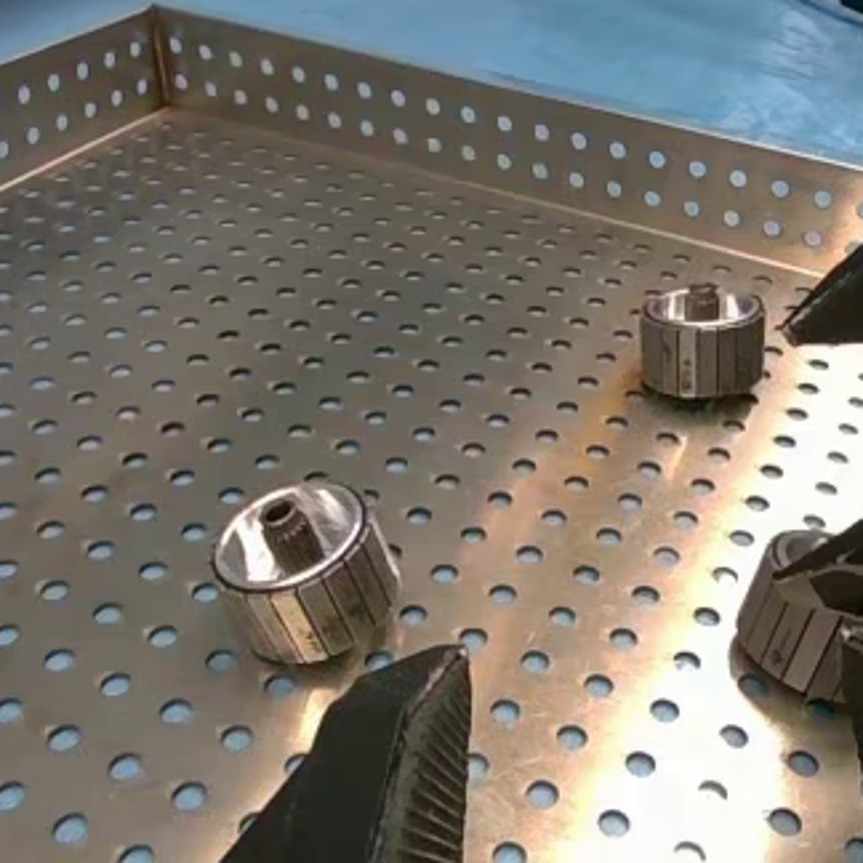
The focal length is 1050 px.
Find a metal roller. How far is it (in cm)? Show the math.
Pixel: (304, 568)
Opposite edges: (267, 494), (346, 651)
Size in the image = √((346 - 267)² + (651 - 494)²) = 176 px
Actual size ≈ 3.8 cm
Distance = focal length × actual size / size in the image = 1050 × 3.8 / 176 = 22.7 cm
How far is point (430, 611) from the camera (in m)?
0.238
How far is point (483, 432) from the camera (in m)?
0.285
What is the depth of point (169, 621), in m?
0.231
